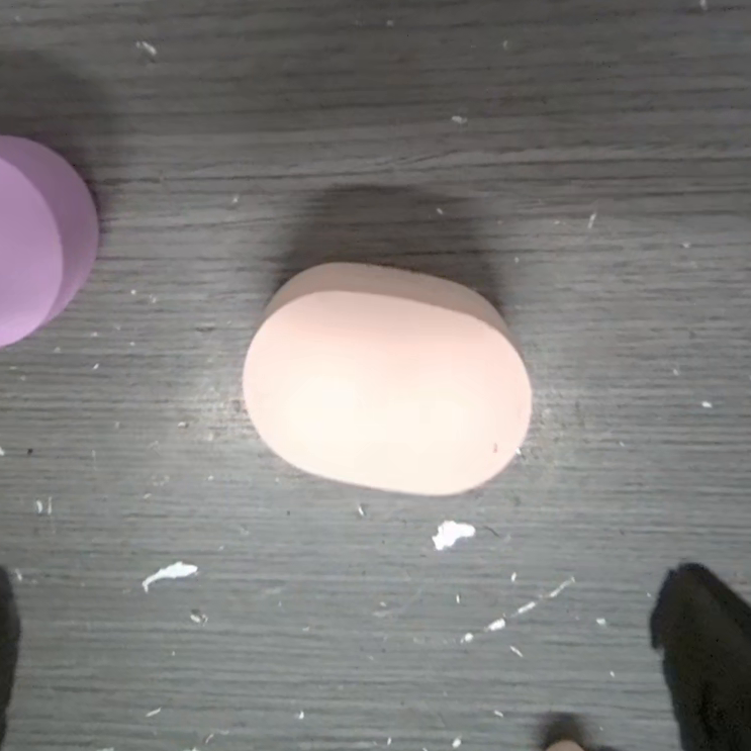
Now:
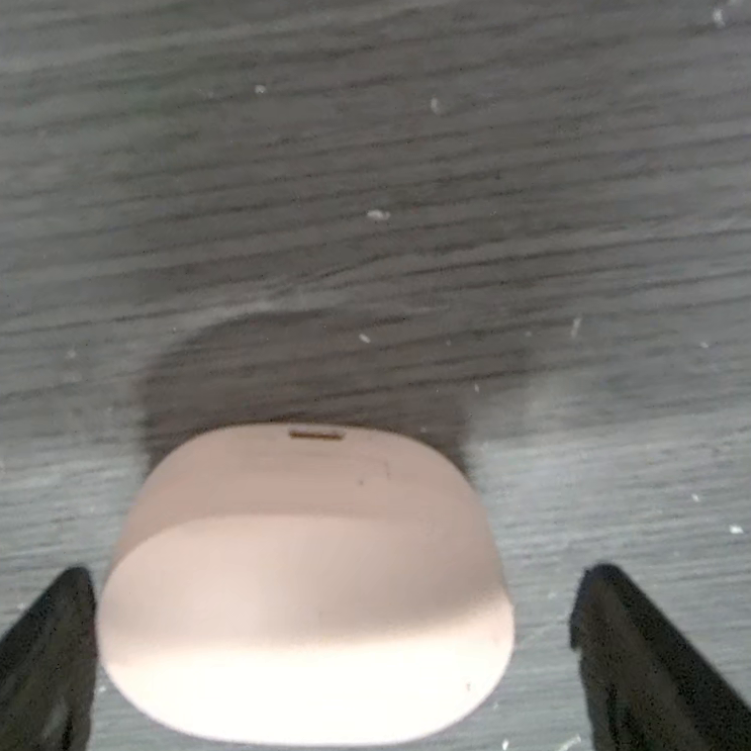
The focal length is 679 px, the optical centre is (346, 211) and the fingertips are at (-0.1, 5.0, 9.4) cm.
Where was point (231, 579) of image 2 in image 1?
[341, 339]
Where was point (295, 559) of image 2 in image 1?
[386, 330]
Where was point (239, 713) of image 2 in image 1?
[332, 454]
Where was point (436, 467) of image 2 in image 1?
[485, 305]
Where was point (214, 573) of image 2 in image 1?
[330, 333]
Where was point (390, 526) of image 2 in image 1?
[452, 314]
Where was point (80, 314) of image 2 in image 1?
[246, 170]
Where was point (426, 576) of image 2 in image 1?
[473, 355]
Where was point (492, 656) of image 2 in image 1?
[514, 426]
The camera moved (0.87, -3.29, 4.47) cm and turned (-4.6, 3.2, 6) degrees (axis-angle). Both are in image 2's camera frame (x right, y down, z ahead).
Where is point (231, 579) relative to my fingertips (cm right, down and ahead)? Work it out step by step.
Same point in image 1: (341, 339)
Lens distortion: small
Corrected for the turn = (341, 339) rotated by (4.6, -3.2, -6) degrees = (314, 285)
Shift in y = 285 - 579 = -294 px
Pixels from centre = 285 - 211 = 74 px
Depth = (focal length * move down - pixels from centre * move ahead) / shift = (679 * (-3.29) - 74 * 4.47) / (-294) = (-2233.91 - 330.78) / (-294) = -2564.69 / (-294) = 8.7 cm
Right of the camera ~ -1.5 cm
Down from the camera ~ 4.4 cm
Offset = (right, down, depth) - fingertips = (-1.5, 4.4, 8.7) - (-0.1, 5.0, 9.4) = (-1.4, -0.6, -0.7) cm
Would the fingertips close on that exact spot? yes
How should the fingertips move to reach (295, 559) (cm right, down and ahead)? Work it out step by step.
Same point in image 1: (386, 330)
Lens distortion: small
Corrected for the turn = (386, 330) rotated by (4.6, -3.2, -6) degrees = (357, 272)
Shift in y = 272 - 559 = -287 px
Pixels from centre = 272 - 211 = 61 px
Depth = (focal length * move down - pixels from centre * move ahead) / shift = (679 * (-3.29) - 61 * 4.47) / (-287) = (-2233.91 - 272.67) / (-287) = -2506.58 / (-287) = 8.7 cm
Right of the camera ~ -0.6 cm
Down from the camera ~ 4.2 cm
Offset = (right, down, depth) - fingertips = (-0.6, 4.2, 8.7) - (-0.1, 5.0, 9.4) = (-0.5, -0.8, -0.7) cm
Would the fingertips close on that exact spot? maybe
